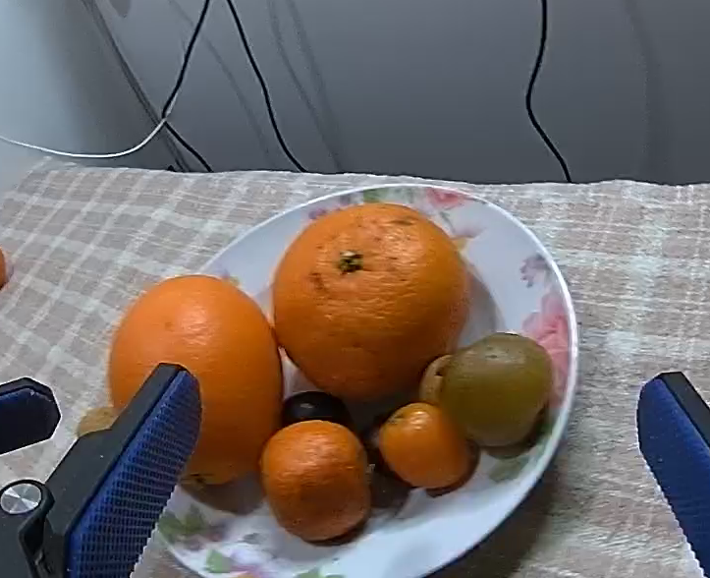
The z-distance from the camera to the spot at x=53, y=266 is 40 centimetres.
From the camera's viewpoint, the closer of the spot at x=439, y=513 and the spot at x=211, y=486 is the spot at x=439, y=513.
Taking depth into account, the spot at x=211, y=486 and the spot at x=365, y=61 are 36 centimetres apart.
